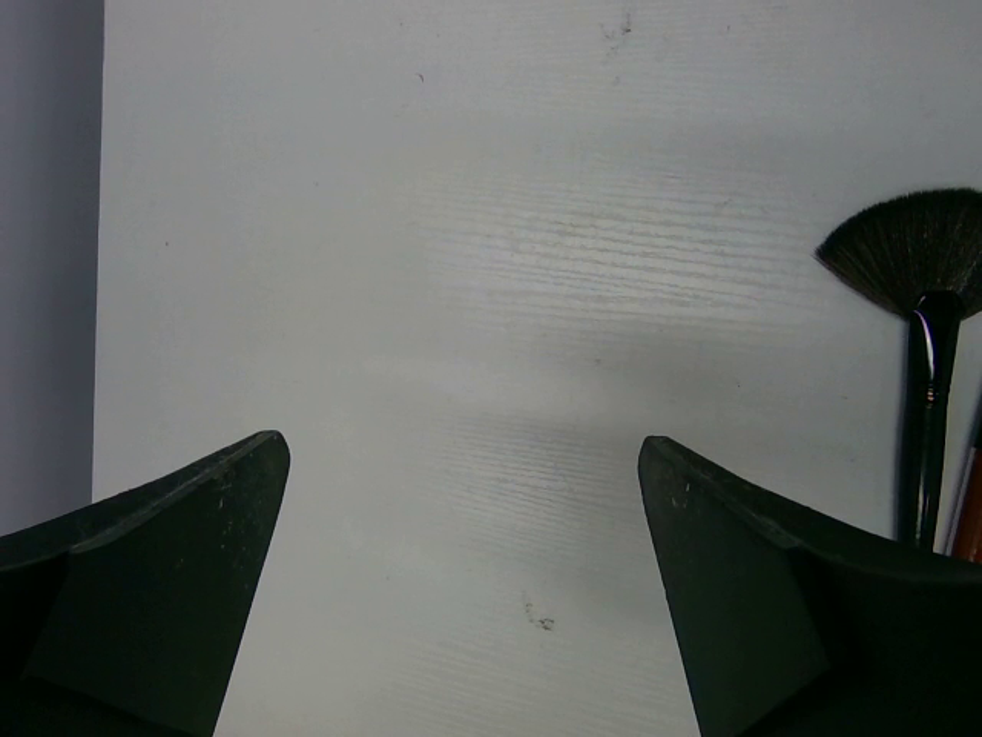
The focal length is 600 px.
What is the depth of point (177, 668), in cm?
9.8
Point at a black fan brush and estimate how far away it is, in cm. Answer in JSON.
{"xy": [913, 261], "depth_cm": 22.8}
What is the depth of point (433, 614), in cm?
30.7
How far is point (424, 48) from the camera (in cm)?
27.9
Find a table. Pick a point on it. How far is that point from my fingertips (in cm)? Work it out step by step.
Where the fingertips would meet: pixel (462, 447), depth ≈ 14.9 cm
Table: pixel (461, 231), depth ≈ 28.3 cm
Forward = object depth − fingertip depth = 28.3 − 14.9 = 13.4 cm
Right of the fingertips ≈ -0.6 cm
Down from the fingertips ≈ -8.6 cm
Straight-line distance = √(forward² + right² + down²) = √(13.4² + (-0.6)² + (-8.6)²) = 15.9 cm
